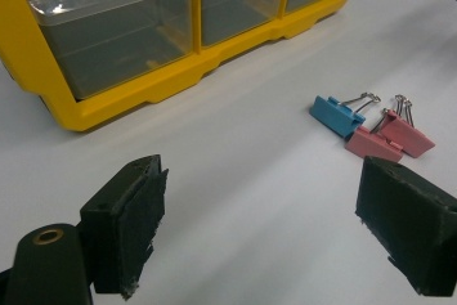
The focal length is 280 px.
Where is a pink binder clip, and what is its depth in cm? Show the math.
Location: (398, 130)
Endpoints: (388, 111), (428, 150)
Apparent size = √((428 − 388)² + (150 − 111)²) = 56 px
Real size ≈ 4.6 cm
Depth = focal length × real size ÷ apparent size = 280 × 4.6 ÷ 56 = 23.0 cm
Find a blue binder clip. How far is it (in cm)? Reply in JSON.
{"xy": [330, 111], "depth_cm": 25.3}
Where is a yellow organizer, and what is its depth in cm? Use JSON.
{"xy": [104, 54], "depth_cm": 21.1}
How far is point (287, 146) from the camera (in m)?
0.25
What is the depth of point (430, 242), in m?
0.07
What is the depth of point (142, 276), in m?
0.17
